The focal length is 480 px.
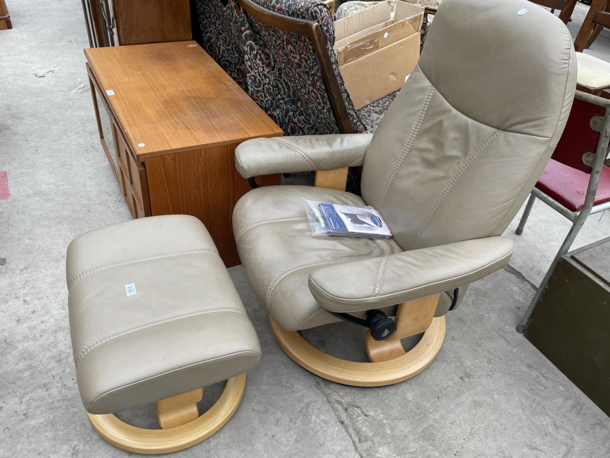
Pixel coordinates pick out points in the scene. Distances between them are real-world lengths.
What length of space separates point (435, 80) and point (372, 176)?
372 mm

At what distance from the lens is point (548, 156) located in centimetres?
126

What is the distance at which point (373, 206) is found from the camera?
1.69 m

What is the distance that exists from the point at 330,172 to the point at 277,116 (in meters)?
0.49

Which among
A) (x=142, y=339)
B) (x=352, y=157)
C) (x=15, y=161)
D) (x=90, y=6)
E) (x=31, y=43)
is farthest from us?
(x=31, y=43)

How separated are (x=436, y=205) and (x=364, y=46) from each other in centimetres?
104

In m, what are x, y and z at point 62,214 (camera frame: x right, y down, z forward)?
(-1.14, -0.07, 2.20)

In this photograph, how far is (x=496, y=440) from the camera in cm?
146

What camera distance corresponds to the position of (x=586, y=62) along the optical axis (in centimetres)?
242

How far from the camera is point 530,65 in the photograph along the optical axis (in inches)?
47.2

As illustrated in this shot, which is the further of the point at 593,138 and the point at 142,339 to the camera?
the point at 593,138

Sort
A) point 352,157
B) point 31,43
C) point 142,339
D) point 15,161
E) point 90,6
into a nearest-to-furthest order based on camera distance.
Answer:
point 142,339, point 352,157, point 15,161, point 90,6, point 31,43

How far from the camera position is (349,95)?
194cm

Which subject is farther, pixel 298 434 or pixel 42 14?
pixel 42 14

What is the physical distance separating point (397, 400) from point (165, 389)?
30.9 inches

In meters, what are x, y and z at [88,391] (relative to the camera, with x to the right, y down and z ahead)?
(-0.48, 0.36, 1.05)

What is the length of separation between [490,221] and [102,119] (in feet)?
7.15

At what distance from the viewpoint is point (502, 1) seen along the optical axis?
50.4 inches

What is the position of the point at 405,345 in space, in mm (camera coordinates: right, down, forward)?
(363, 422, 1722)

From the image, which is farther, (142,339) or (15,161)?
(15,161)

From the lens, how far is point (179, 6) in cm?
236

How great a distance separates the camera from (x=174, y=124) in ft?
5.70

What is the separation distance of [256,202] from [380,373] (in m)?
0.69
